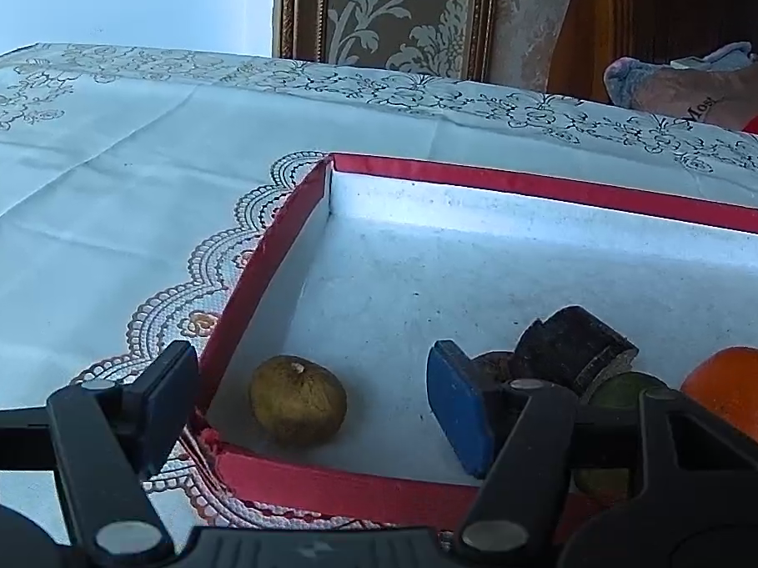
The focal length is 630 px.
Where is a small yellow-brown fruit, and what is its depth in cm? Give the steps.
Pixel: (299, 399)
Opposite edges: (250, 401), (346, 401)
Apparent size = 346 - 250 = 96 px
Actual size ≈ 2.9 cm
Distance from the camera = focal length × actual size / apparent size = 630 × 2.9 / 96 = 19.0 cm
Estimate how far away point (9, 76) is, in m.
0.559
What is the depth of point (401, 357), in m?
0.234
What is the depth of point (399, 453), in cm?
19.0
